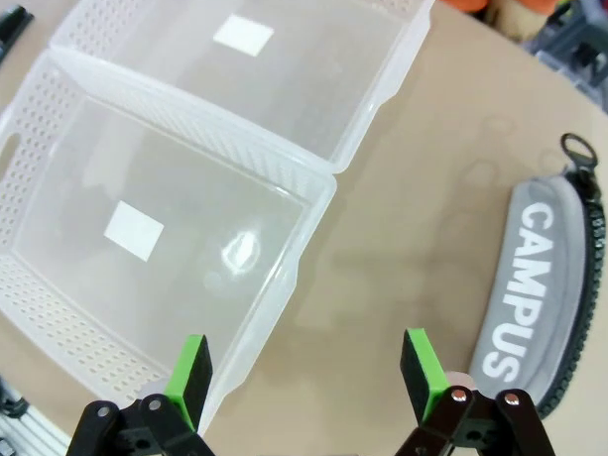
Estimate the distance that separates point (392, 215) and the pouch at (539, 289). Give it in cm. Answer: 13.7
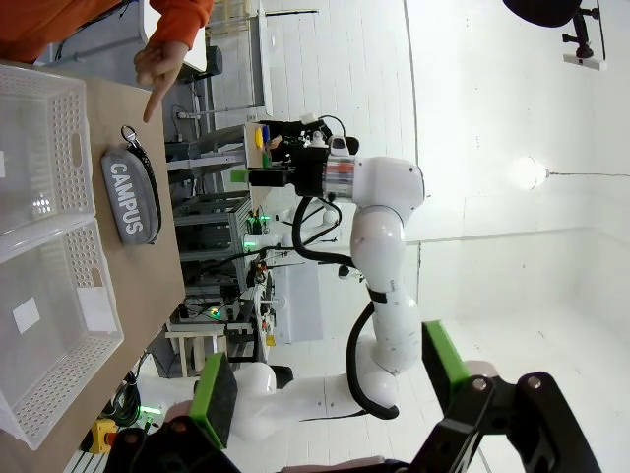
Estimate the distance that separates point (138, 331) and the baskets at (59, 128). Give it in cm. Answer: 46.2
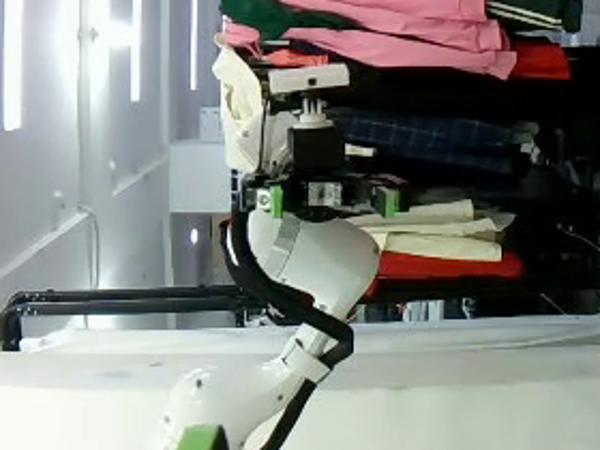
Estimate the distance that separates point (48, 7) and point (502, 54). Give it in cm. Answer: 274.1
